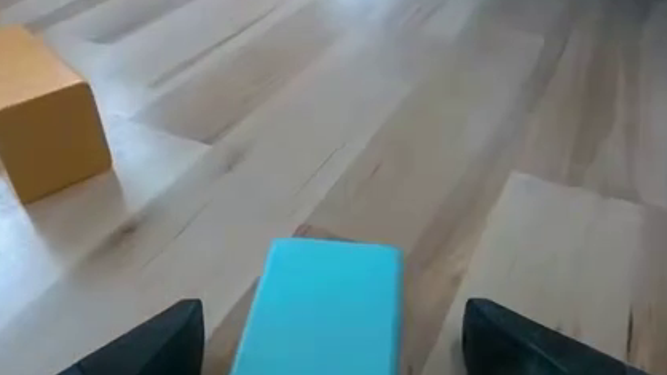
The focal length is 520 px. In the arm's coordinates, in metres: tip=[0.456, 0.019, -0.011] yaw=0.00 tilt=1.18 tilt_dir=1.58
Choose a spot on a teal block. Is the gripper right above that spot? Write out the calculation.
Teal block: at (313, 366)
Spot straight below the gripper: (339, 326)
Gap right in the picture ≈ -0.006 m
Gap up in the picture ≈ -0.016 m
Picture right, in the arm's axes = (cos(yaw), sin(yaw)) = (cos(0.00), sin(0.00)) = (1.000, 0.000)
Picture up, in the arm's axes = (-sin(yaw), cos(yaw)) = (0.000, 1.000)
Move = gap right · picture right + gap up · picture up = -0.006 · (1.000, 0.000) + (-0.016) · (0.000, 1.000) = (-0.006, -0.016) m
Target = tip + move = (0.456, 0.019) + (-0.006, -0.016) = (0.450, 0.003) m
Distance to move = √((-0.006)² + (-0.016)²) = 0.017 m
Lined up (within 0.02 m)? 0.017 < 0.02, so yes
